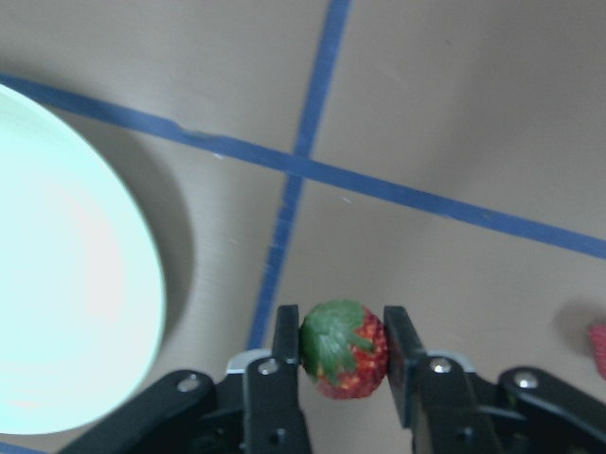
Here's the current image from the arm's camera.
**Question:** Say the depth of the held strawberry. (in m) No need to be exact. Tell me briefly.
**Answer:** Around 0.14 m.

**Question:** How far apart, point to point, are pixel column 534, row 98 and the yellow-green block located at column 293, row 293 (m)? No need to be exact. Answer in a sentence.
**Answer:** I don't see the yellow-green block anywhere in the frame.

